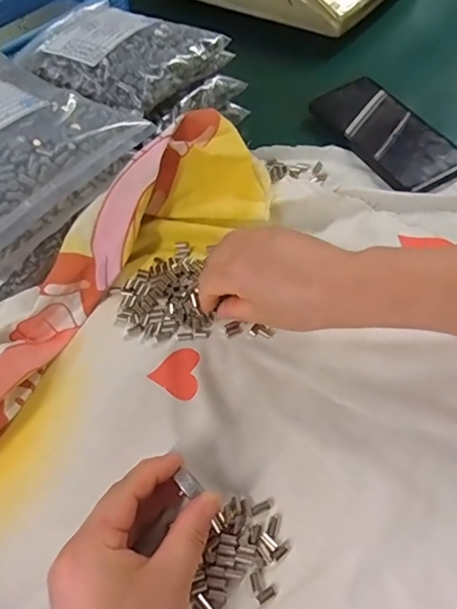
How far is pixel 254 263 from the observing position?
0.324 meters

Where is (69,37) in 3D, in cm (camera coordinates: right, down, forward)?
(-14.7, -24.6, 46.0)

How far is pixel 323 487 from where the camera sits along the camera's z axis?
0.312 m

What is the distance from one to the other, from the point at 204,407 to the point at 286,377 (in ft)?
0.205

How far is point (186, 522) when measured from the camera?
0.261 meters

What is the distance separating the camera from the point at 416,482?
0.308m

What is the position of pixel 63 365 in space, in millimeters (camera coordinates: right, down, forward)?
(-125, 46, 376)

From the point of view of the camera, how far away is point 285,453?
1.070ft

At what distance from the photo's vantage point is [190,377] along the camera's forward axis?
0.361 metres

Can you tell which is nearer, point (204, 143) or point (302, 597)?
point (302, 597)

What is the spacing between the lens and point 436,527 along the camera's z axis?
29.4 cm

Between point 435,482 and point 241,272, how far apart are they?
178 millimetres

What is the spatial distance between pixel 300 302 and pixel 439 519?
0.503 ft

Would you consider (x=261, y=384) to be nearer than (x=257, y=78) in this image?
Yes

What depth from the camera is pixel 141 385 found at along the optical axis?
0.362m

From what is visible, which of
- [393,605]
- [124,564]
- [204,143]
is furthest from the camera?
[204,143]

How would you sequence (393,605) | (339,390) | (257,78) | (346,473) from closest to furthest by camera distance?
1. (393,605)
2. (346,473)
3. (339,390)
4. (257,78)

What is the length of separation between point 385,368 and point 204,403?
0.131m

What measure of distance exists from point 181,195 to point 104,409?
0.195 meters

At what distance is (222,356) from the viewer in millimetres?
371

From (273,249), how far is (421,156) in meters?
0.237

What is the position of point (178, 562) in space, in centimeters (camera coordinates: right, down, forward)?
(-2.5, 12.8, 24.6)

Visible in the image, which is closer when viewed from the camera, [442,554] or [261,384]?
[442,554]
